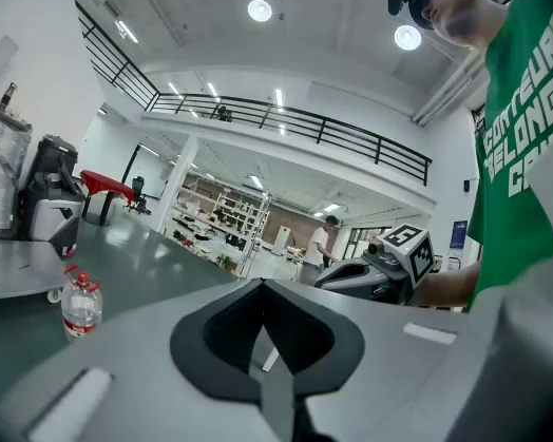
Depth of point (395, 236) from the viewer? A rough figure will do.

0.24m.

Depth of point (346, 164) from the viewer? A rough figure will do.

2.84m.

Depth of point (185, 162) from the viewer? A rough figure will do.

3.01m.

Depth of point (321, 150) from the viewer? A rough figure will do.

2.82m.

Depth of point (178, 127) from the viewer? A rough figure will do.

3.10m.

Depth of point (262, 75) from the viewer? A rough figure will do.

3.19m.

